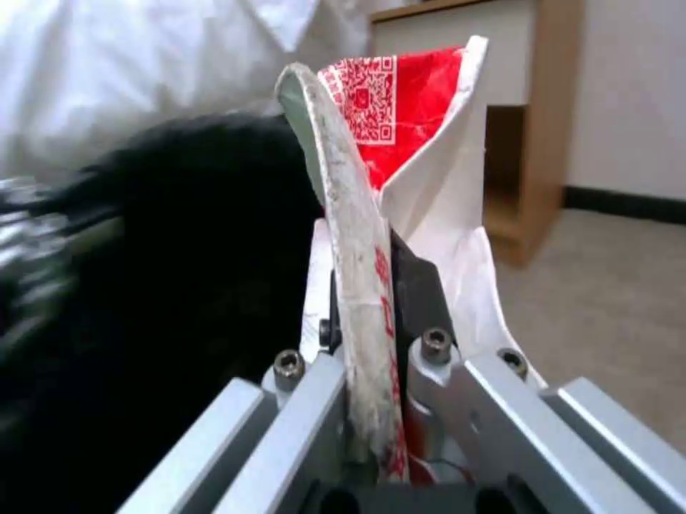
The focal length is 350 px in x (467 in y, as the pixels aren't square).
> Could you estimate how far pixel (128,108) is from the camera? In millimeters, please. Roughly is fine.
Approximately 522mm
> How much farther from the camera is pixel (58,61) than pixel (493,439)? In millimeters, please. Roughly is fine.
Approximately 382mm
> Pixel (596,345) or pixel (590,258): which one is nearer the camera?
Pixel (596,345)
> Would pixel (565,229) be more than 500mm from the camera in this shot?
Yes
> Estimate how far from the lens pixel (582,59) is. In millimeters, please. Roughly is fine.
Approximately 857mm
